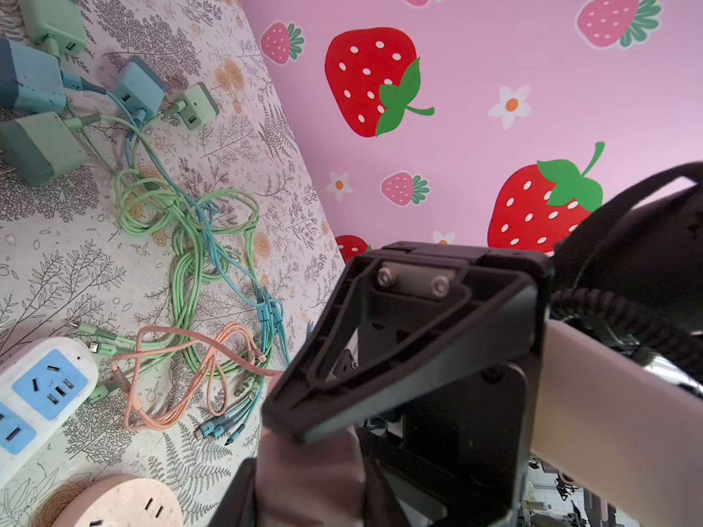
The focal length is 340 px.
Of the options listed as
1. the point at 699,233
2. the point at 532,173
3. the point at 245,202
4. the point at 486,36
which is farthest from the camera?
the point at 532,173

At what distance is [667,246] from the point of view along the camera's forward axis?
0.512 feet

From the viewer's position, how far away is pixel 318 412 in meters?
0.08

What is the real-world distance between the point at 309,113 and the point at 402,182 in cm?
23.9

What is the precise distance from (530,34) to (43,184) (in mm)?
676

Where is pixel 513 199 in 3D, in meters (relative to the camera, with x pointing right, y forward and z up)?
(0.296, 0.679, 0.109)

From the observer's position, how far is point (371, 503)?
7.4cm

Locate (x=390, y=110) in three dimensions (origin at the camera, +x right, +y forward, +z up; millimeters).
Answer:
(69, 675, 271)

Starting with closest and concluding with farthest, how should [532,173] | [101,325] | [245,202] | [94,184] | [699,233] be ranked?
[699,233]
[101,325]
[94,184]
[245,202]
[532,173]

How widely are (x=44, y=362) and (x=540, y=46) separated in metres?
0.73

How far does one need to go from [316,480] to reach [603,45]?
0.71 metres

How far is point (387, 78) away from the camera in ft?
2.15

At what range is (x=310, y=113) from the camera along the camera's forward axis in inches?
28.24

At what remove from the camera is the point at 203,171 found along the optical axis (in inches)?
16.79

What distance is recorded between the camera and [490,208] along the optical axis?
2.279 ft

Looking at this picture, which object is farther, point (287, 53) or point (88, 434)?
point (287, 53)

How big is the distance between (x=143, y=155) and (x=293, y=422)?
0.38m

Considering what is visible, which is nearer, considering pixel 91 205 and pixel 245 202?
pixel 91 205

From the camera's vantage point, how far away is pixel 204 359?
35.1 centimetres

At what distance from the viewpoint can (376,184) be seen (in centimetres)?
73.7

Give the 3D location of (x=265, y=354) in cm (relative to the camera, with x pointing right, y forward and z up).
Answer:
(-11.9, 43.6, -11.6)

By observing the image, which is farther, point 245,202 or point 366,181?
point 366,181

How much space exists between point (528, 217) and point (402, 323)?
2.125ft
